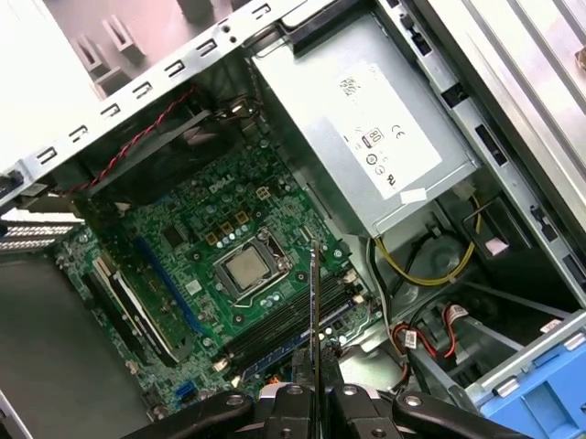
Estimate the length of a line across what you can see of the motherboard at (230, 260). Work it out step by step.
True size ≈ 24.2 cm
Endpoints: (108, 334), (316, 209)
Size in pixels = √((316 - 108)² + (334 - 209)²) = 243 px
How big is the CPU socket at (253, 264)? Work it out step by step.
True size ≈ 6.6 cm
Endpoints: (223, 285), (280, 247)
Size in pixels = √((280 - 223)² + (285 - 247)²) = 69 px
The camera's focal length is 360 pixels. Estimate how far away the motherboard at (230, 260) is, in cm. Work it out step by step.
Depth = focal length × true size / size in pixels = 360 × 24.2 / 243 = 35.9 cm
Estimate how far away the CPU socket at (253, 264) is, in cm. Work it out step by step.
Depth = focal length × true size / size in pixels = 360 × 6.6 / 69 = 34.4 cm
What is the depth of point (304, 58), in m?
0.220
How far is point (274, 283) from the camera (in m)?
0.356
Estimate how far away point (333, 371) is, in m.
0.138
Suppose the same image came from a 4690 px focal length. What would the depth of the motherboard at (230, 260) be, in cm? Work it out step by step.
Depth = focal length × true size / size in pixels = 4690 × 24.2 / 243 = 467.1 cm
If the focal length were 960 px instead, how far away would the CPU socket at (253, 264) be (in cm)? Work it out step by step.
Depth = focal length × true size / size in pixels = 960 × 6.6 / 69 = 91.8 cm
